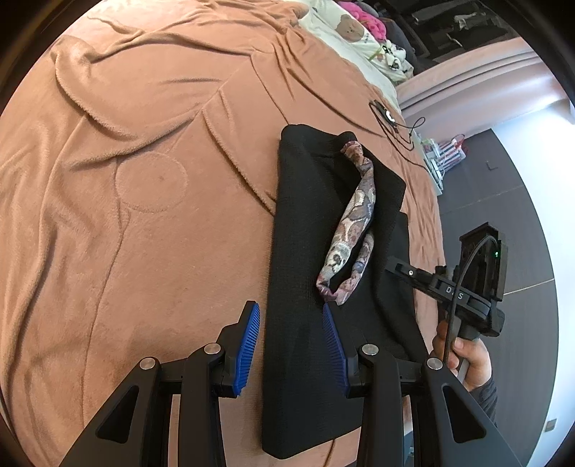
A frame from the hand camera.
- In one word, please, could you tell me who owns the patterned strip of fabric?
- Unknown
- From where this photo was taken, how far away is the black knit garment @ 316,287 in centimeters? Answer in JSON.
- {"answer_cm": 17.8}
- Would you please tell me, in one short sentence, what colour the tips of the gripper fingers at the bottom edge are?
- The fingertips are blue.
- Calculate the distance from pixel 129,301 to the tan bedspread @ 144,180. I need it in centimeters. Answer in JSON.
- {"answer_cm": 8.3}
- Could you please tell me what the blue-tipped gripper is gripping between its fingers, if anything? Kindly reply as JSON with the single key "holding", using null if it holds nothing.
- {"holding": null}
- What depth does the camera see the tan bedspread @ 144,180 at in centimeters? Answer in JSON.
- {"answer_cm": 12.7}
